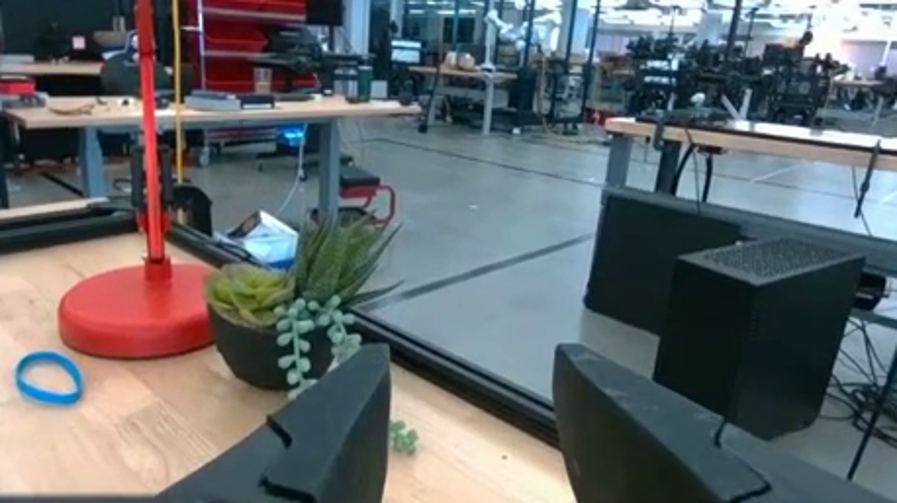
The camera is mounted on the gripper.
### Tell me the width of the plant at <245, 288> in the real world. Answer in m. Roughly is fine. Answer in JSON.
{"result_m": 0.06}

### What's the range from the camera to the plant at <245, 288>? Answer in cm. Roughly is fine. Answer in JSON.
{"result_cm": 43}

